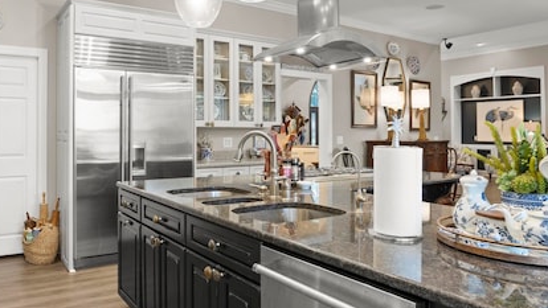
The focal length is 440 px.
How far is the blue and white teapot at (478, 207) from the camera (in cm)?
131.0
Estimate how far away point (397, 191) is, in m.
1.377
